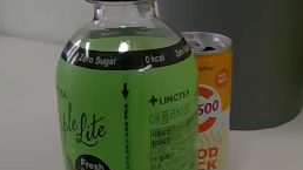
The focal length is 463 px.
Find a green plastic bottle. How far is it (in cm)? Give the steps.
Pixel: (129, 169)
Opposite edges: (65, 160), (196, 151)
Span in pixels = sqrt((196 - 65)^2 + (160 - 151)^2) = 131 px
True span: about 5.8 cm
Depth = focal length * true span / span in pixels = 463 * 5.8 / 131 = 20.5 cm
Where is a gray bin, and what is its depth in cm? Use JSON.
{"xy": [243, 5], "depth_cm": 42.7}
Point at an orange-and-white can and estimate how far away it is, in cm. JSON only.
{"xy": [207, 122], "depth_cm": 31.5}
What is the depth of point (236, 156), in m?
0.434
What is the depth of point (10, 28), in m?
0.820
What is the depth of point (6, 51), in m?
0.756
